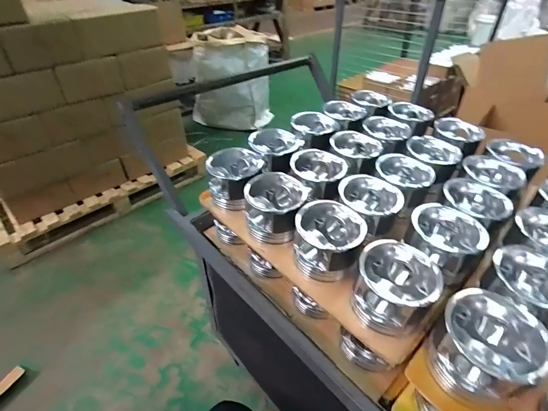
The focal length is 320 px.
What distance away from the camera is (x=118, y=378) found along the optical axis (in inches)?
43.21

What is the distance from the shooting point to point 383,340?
491 millimetres

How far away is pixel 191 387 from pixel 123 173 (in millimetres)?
1224

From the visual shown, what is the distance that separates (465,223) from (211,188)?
1.578ft

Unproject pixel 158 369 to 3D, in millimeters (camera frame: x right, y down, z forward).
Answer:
(-416, 591, 1154)

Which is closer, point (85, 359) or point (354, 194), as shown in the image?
point (354, 194)

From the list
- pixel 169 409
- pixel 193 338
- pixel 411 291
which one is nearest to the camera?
pixel 411 291

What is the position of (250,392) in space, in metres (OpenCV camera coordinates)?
(-0.082, 0.644, 1.099)

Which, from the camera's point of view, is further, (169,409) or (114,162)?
(114,162)

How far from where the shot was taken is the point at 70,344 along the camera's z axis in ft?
4.369

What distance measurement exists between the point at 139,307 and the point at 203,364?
45.2 centimetres

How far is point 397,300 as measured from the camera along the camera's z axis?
42.8 centimetres

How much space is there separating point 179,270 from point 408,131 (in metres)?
1.197

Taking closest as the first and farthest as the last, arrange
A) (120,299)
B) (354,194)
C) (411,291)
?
(411,291) < (354,194) < (120,299)

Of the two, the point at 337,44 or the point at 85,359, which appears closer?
the point at 85,359

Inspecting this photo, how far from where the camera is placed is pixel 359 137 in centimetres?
76.5

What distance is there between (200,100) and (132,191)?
0.977 metres

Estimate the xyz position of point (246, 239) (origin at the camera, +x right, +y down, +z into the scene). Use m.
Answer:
(-0.055, 0.068, 0.632)

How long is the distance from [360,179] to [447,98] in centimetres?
234.8

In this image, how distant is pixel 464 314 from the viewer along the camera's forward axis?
43.9 cm

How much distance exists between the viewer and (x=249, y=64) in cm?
243.1

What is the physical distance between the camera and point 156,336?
48.40 inches

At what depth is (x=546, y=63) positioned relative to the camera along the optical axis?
5.844 feet
